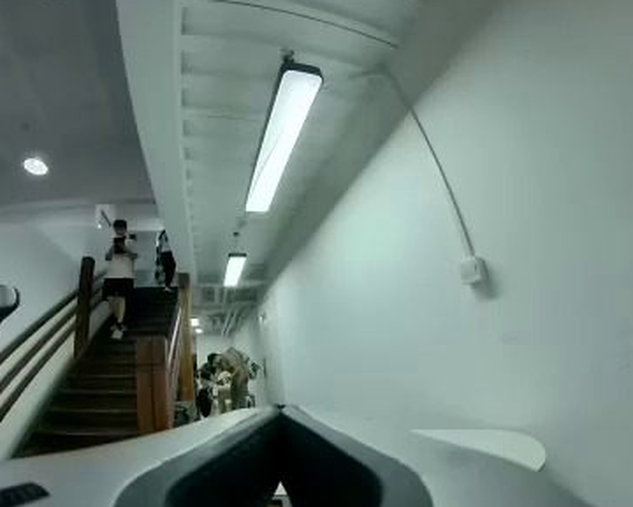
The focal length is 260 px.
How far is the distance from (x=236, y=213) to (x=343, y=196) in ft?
4.421

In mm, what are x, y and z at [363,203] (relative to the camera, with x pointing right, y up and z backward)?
(315, 337, -1788)

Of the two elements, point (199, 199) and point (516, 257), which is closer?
point (516, 257)

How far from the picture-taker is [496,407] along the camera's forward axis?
2.726 ft

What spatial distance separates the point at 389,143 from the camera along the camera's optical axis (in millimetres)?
1515

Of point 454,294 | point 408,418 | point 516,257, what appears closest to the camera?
point 516,257

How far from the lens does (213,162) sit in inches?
80.42

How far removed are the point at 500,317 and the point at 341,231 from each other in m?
1.334

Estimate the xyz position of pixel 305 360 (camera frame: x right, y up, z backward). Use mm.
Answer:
(-108, -1165, -2762)

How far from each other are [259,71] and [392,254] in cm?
131.8

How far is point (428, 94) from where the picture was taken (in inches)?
47.63

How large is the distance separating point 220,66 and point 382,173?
3.714 ft

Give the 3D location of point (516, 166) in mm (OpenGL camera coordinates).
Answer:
(720, 320, -845)

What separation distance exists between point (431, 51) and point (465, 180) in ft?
2.318

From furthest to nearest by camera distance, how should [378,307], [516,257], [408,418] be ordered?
[378,307] > [408,418] > [516,257]

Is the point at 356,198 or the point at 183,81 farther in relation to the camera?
the point at 356,198

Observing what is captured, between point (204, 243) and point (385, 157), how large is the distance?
2.695 meters

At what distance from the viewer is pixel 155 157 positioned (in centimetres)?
152.7

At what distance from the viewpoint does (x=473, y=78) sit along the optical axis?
0.962 m

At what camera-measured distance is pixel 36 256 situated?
192.2cm

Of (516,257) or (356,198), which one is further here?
(356,198)

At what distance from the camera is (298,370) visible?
2.953m

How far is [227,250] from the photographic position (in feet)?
12.259
